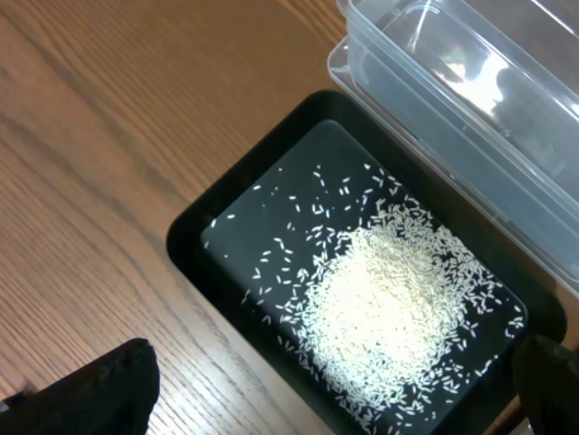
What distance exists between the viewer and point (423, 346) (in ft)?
1.07

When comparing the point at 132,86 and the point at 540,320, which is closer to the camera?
the point at 540,320

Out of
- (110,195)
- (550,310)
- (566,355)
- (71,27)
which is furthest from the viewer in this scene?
(71,27)

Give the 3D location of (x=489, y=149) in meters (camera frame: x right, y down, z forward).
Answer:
(0.131, -0.045, 0.256)

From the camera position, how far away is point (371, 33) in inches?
10.30

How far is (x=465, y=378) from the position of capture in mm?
319

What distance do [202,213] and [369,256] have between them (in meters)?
0.14

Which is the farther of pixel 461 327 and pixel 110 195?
pixel 110 195

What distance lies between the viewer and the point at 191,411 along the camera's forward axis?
13.05 inches

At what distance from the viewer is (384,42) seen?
259 millimetres

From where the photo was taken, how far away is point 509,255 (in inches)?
12.87

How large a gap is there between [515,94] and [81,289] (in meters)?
0.41

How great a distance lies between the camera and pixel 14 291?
35.7cm

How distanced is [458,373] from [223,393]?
188mm

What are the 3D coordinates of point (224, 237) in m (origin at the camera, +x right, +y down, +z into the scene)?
(-0.052, 0.017, 0.350)

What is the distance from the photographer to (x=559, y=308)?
0.32 metres

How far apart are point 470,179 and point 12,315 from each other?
38.7cm

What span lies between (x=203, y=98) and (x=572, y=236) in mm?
315

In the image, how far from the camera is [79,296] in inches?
13.85

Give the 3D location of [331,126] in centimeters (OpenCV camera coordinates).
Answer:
(3.7, -8.0, 35.9)

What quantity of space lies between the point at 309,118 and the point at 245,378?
0.726 feet

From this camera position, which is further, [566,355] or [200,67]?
[200,67]

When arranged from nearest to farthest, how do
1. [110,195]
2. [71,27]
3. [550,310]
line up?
1. [550,310]
2. [110,195]
3. [71,27]
